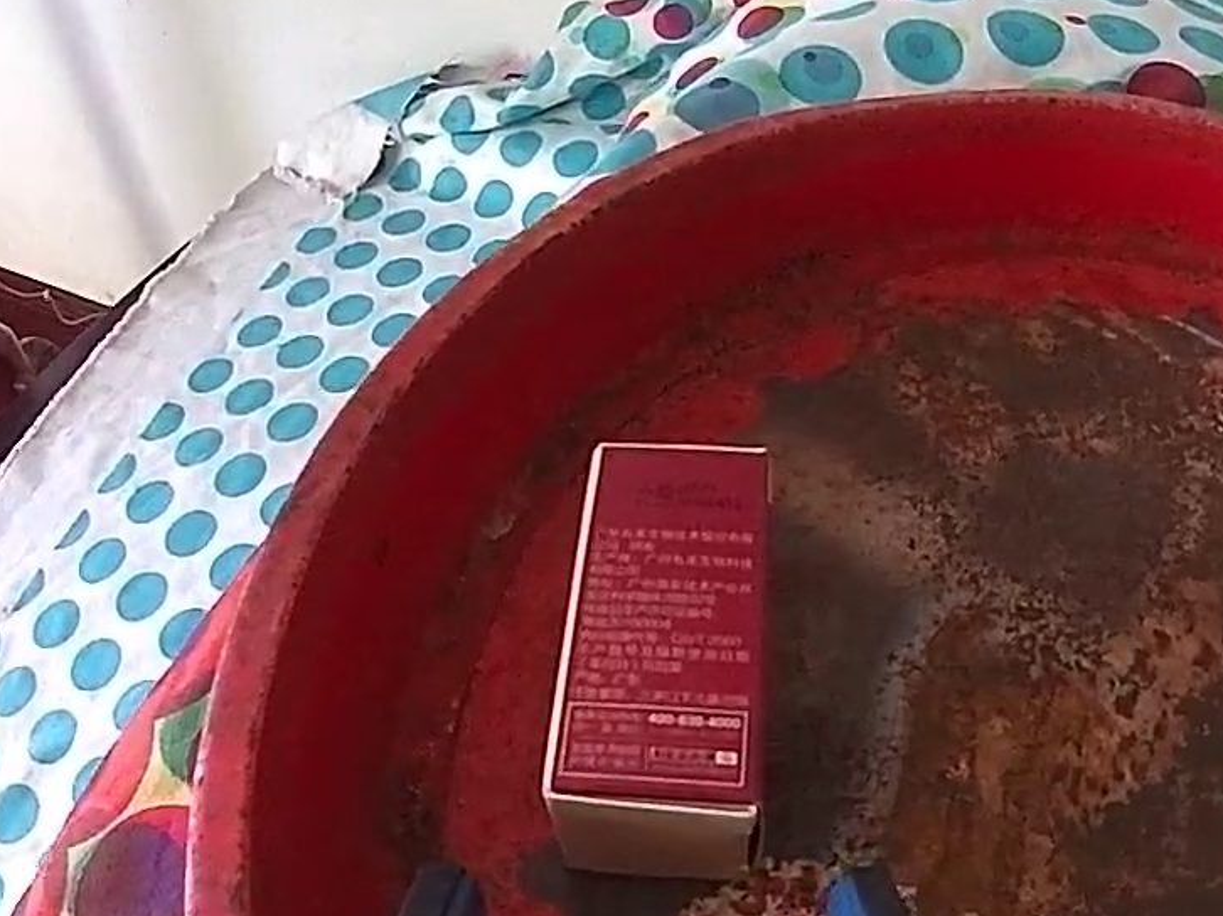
1. the red box, width
(in inches) Roughly is fine. Format: JSON
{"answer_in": 1}
2. farther from camera: the worn red basin or the red box? Format: JSON
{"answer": "worn red basin"}
